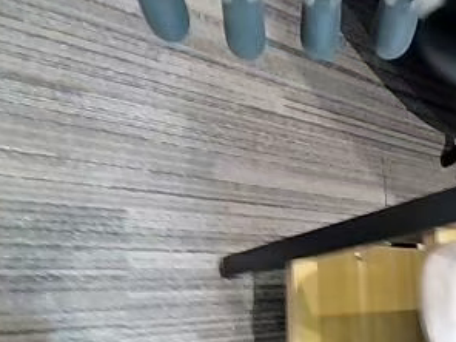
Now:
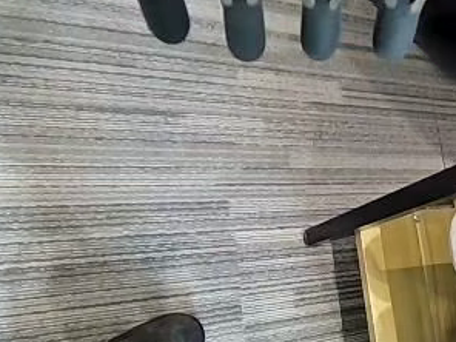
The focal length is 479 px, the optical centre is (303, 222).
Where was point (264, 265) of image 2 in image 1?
[162, 298]
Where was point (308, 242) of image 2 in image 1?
[225, 273]
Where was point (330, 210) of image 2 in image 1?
[256, 235]
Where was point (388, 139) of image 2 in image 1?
[331, 163]
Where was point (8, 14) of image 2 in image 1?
out of view
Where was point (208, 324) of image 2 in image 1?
out of view
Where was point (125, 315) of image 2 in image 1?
out of view
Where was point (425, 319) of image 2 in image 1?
out of view
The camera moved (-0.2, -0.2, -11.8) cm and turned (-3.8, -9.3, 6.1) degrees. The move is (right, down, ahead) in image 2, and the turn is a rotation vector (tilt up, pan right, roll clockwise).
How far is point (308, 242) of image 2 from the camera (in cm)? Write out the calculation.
Match in image 1: (225, 273)
Lens distortion: small
Corrected for the turn = (225, 273) rotated by (3.8, 9.3, -6.1) degrees = (308, 244)
Parallax in y = 244 - 242 = 2 px, too small to triangulate
Depth ≈ 65.3 cm
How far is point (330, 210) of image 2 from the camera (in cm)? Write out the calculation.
Match in image 1: (256, 235)
Lens distortion: small
Corrected for the turn = (256, 235) rotated by (3.8, 9.3, -6.1) degrees = (334, 204)
Parallax in y = 204 - 210 = -6 px, too small to triangulate
Depth ≈ 68.7 cm
